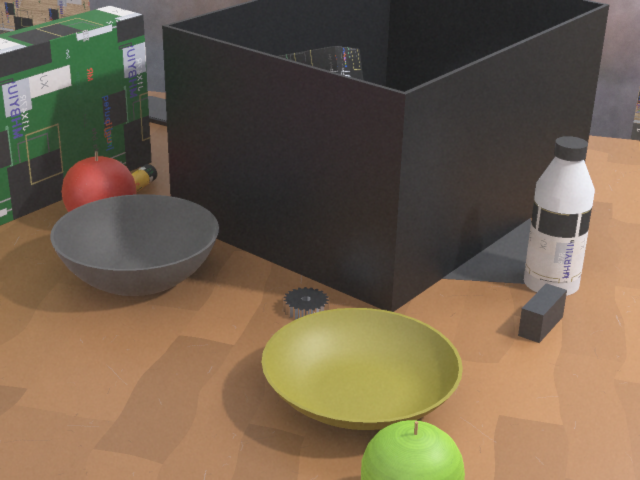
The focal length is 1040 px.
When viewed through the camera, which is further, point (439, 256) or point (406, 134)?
point (439, 256)

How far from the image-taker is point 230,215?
109.0 cm

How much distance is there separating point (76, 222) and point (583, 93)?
583 millimetres

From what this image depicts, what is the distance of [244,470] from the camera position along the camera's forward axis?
788 millimetres

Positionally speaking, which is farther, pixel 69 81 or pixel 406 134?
pixel 69 81

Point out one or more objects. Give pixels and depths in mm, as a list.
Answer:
- bowl (361, 367): 904 mm

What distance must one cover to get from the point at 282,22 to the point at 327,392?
499mm

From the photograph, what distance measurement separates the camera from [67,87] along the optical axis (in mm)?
1149

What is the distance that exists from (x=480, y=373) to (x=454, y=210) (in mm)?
189

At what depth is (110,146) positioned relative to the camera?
1228 mm

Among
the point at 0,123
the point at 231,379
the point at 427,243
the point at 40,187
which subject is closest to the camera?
the point at 231,379

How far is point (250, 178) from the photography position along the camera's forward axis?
1.051 meters

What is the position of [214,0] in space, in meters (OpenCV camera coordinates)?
(-0.170, -0.386, 1.676)

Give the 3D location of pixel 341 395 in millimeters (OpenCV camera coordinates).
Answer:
(18, 130, 868)

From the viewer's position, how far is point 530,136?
1.112 meters

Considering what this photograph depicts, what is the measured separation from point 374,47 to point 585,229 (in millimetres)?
465

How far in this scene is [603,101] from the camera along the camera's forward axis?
5.287ft

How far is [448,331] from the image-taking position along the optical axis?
0.966 meters
